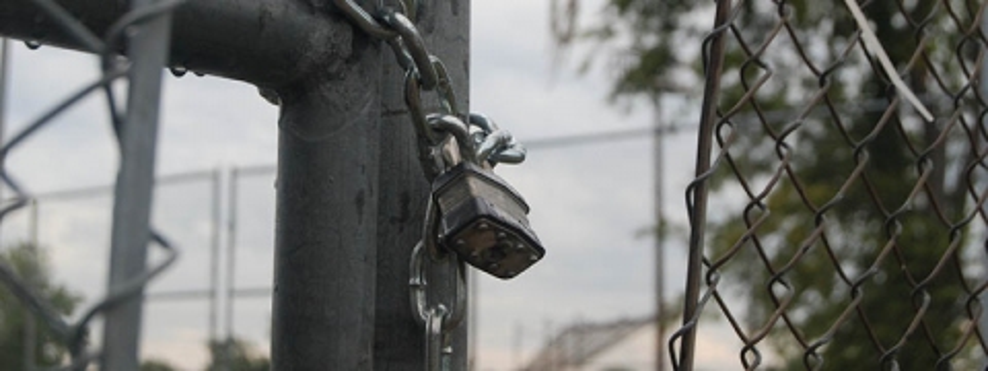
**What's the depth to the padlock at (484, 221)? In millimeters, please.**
About 981 mm.

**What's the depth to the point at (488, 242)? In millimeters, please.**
About 985 mm.

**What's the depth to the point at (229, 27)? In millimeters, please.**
About 965 mm.

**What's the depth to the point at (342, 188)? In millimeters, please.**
About 985 mm.

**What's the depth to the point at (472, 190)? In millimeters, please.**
About 981 mm.

